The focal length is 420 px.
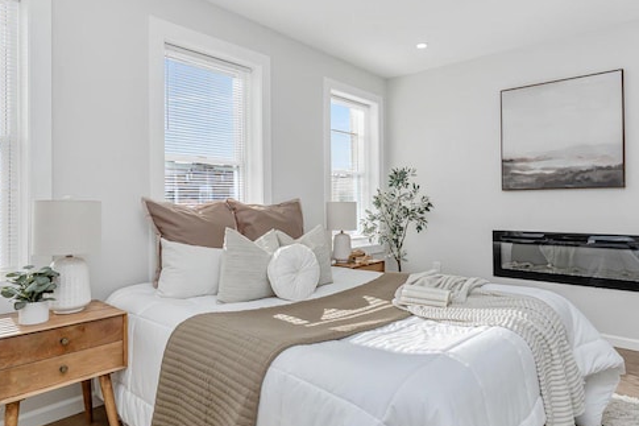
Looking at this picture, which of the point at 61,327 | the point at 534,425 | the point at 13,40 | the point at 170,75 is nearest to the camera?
the point at 534,425

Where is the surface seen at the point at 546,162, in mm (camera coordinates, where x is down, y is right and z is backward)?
(-463, 2099, -3681)

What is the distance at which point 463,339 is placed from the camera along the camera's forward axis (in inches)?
57.2

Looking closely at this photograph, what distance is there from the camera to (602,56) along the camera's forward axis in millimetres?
3380

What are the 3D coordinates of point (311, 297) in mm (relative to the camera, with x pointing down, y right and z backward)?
(478, -38, -2353)

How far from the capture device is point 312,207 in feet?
12.9

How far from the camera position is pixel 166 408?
1.69 metres

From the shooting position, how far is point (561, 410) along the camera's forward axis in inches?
59.3

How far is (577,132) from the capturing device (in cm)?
349

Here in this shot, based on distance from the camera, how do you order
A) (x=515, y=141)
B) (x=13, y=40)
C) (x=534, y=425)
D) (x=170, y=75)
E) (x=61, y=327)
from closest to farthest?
(x=534, y=425), (x=61, y=327), (x=13, y=40), (x=170, y=75), (x=515, y=141)

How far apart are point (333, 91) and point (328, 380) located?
349 cm

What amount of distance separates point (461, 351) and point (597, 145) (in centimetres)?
299

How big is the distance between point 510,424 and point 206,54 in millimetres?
3044

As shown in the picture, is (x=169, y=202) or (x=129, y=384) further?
(x=169, y=202)

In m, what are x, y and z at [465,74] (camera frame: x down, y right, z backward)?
(-1.44, 1.54, -4.25)

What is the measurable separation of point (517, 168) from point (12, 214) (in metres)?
3.87

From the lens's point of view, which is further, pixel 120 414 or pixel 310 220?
pixel 310 220

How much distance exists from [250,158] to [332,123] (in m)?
1.27

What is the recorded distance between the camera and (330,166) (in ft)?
13.5

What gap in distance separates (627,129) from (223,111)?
3.30 metres

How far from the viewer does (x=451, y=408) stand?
1.09m

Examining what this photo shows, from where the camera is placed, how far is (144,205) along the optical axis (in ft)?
9.01
